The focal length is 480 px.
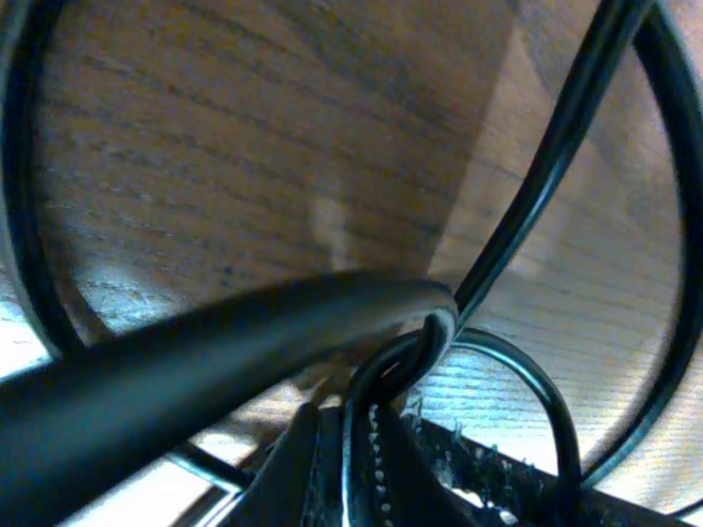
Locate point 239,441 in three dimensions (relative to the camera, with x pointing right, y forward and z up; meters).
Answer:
(-0.024, 0.099, -0.037)

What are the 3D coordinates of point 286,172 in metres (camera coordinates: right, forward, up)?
(-0.010, 0.072, 0.014)

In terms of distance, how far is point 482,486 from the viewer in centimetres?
10.6

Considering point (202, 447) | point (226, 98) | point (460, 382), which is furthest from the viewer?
point (460, 382)

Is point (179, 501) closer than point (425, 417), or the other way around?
point (179, 501)

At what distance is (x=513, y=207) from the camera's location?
9.3cm

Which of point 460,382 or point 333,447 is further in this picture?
point 460,382

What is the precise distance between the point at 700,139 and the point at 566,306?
0.158ft

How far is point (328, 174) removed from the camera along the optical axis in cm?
7.5

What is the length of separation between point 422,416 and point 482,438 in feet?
0.100

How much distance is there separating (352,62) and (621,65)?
0.170 ft

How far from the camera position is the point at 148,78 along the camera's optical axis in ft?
0.189

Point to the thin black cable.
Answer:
(566, 147)

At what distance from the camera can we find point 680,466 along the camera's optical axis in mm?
258

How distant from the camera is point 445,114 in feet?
0.251

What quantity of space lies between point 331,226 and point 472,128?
0.094ft

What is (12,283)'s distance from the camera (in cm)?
6.5

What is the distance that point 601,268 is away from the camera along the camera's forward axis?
119mm
